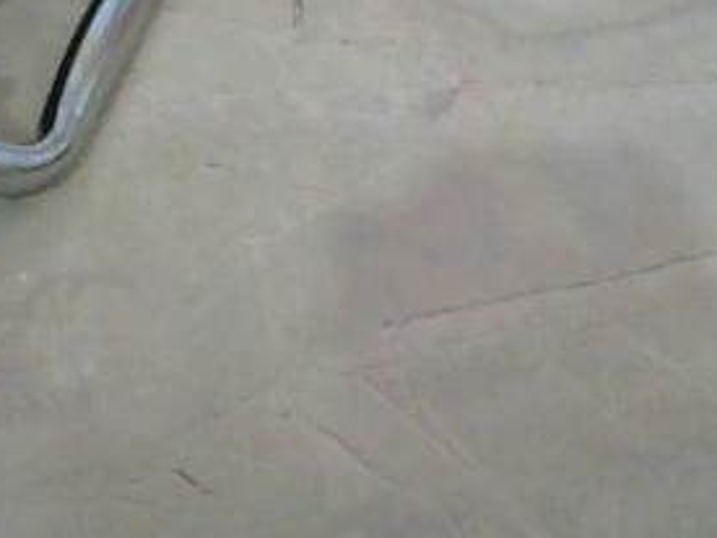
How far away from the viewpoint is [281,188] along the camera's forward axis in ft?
0.621

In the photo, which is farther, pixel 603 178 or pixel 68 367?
pixel 603 178

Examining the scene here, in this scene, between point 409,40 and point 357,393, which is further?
point 409,40

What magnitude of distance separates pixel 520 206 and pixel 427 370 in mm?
38

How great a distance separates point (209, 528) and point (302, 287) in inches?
1.73

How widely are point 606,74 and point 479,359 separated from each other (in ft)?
0.238

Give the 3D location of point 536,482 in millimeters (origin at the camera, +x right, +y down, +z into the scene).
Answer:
(26, 31, 156)

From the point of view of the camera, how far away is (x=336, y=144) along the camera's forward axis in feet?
0.640

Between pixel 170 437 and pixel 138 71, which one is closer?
pixel 170 437

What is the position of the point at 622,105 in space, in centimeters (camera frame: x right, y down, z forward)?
(5.2, -3.2, 20.1)

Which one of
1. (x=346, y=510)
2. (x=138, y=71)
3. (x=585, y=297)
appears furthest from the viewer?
(x=138, y=71)

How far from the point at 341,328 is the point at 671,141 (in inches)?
2.95

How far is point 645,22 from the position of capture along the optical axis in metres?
0.215

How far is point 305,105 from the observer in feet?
0.661

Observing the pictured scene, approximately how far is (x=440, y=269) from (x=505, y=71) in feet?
0.169

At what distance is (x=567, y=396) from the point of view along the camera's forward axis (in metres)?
0.165

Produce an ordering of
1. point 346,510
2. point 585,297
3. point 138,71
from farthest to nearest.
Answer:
point 138,71, point 585,297, point 346,510

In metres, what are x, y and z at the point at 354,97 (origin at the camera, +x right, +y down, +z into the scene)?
(-0.001, -0.035, 0.203)

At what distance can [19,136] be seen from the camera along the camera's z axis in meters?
0.194

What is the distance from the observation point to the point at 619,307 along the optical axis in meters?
0.174

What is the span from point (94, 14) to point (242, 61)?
0.032 metres

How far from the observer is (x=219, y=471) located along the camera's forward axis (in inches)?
6.20

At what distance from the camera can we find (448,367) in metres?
0.167
